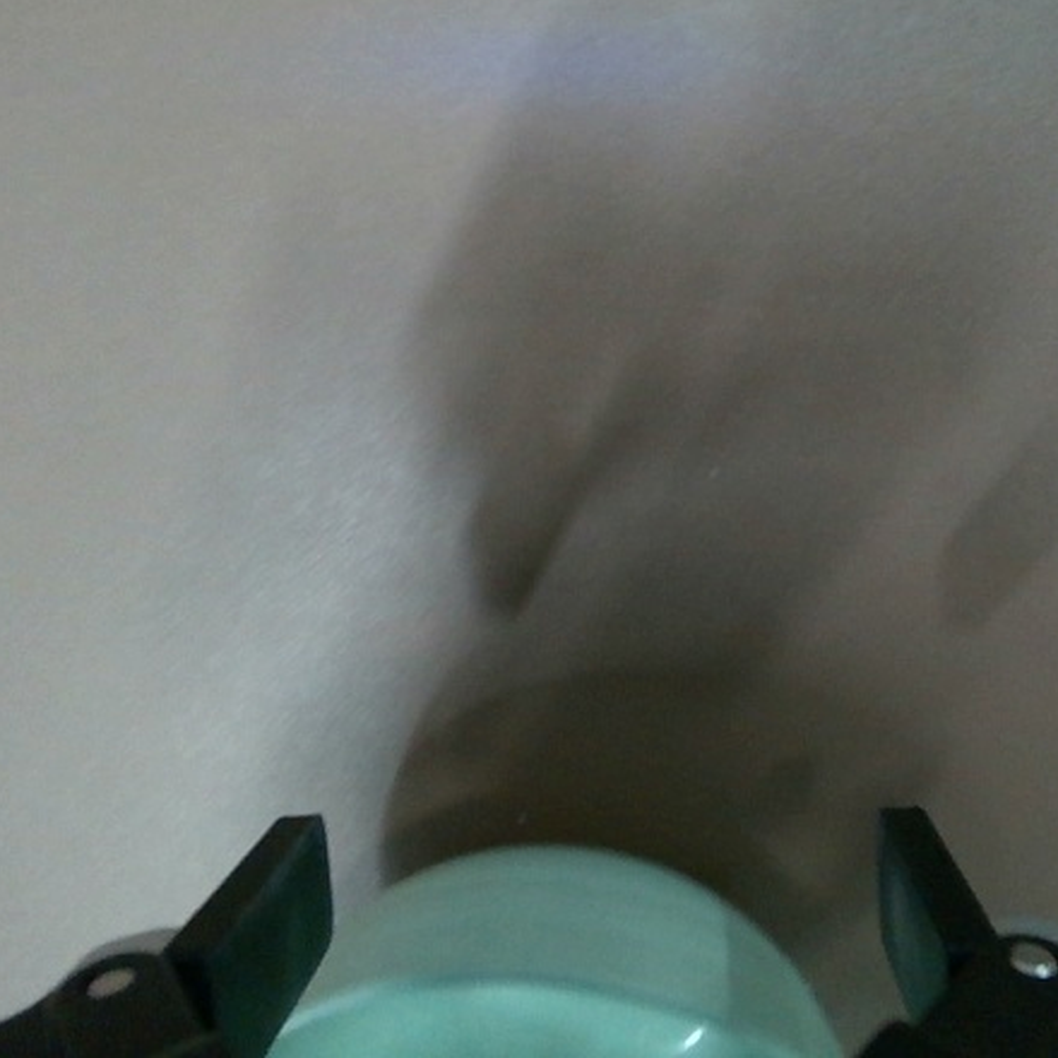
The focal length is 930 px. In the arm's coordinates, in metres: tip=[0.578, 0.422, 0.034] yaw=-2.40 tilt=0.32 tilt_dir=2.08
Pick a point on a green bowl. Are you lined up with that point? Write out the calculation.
Green bowl: at (554, 950)
Where the gripper would land: (630, 687)
Error right in the picture ≈ -0.009 m
Error up in the picture ≈ -0.019 m
Picture right, in the arm's axes = (cos(yaw), sin(yaw)) = (cos(-2.40), sin(-2.40)) = (-0.737, -0.675)
Picture up, in the arm's axes = (-sin(yaw), cos(yaw)) = (0.675, -0.737)
Move = error right × picture right + error up × picture up = -0.009 × (-0.737, -0.675) + (-0.019) × (0.675, -0.737) = (-0.006, 0.020) m
Goal = tip + move = (0.578, 0.422) + (-0.006, 0.020) = (0.572, 0.442) m
Distance to move = √((-0.006)² + 0.020²) = 0.021 m
Lined up (within 0.02 m)? 0.021 ≥ 0.02, so no
